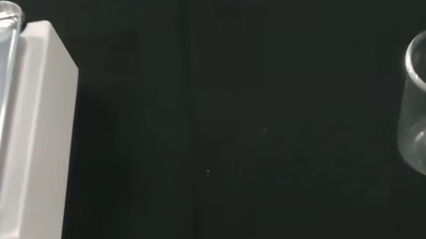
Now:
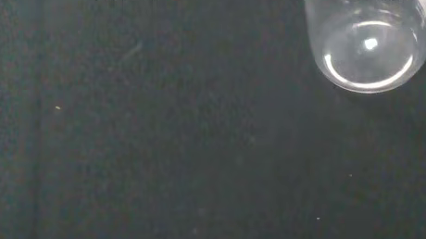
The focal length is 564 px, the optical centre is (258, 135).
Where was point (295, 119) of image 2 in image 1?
[384, 192]
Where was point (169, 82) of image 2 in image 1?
[288, 158]
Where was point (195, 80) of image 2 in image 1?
[308, 157]
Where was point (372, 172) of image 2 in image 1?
out of view
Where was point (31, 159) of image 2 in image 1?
[188, 206]
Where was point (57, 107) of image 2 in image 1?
[206, 169]
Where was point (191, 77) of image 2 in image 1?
[305, 155]
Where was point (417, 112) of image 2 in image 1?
out of view
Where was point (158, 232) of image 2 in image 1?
out of view
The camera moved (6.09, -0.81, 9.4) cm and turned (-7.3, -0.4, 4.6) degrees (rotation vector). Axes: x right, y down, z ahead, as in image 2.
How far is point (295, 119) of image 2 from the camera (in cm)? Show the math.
Match in image 1: (384, 192)
Lens distortion: small
Without the rotation = (384, 192) rotated by (7.3, 0.4, -4.6) degrees = (389, 110)
Shift in x = 389 − 295 = 94 px
Pixels from centre = 389 − 258 = 131 px
Depth = (focal length × move right − pixels from centre × move ahead) / shift = (564 × 6.09 − 131 × 9.4) / 94 = (3434.76 − 1231.4) / 94 = 2203.36 / 94 = 23.4 cm
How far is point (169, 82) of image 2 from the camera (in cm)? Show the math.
Match in image 1: (288, 158)
Lens distortion: small
Without the rotation = (288, 158) rotated by (7.3, 0.4, -4.6) degrees = (291, 83)
Shift in x = 291 − 169 = 122 px
Pixels from centre = 291 − 258 = 33 px
Depth = (focal length × move right − pixels from centre × move ahead) / shift = (564 × 6.09 − 33 × 9.4) / 122 = (3434.76 − 310.2) / 122 = 3124.56 / 122 = 25.6 cm
